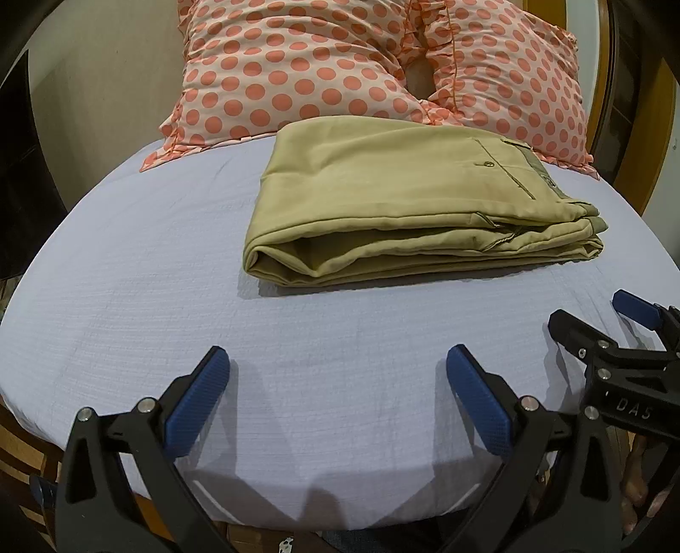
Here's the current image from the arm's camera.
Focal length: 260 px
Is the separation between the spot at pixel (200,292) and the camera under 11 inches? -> yes
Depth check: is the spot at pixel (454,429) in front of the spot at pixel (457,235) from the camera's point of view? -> yes
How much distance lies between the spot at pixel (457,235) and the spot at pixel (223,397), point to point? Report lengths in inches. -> 5.6
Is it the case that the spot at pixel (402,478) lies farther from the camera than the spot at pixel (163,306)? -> no
